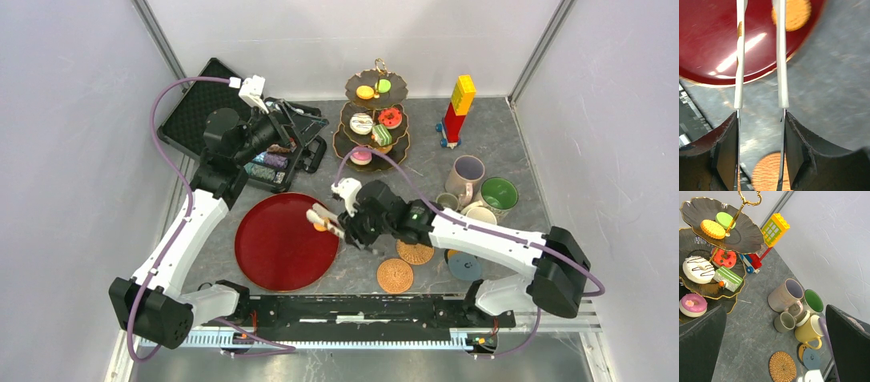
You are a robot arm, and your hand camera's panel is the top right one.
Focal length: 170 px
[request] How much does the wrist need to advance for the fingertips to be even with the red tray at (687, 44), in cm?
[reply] 15.7 cm
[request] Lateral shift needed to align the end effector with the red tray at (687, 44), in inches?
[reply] left 4.7 in
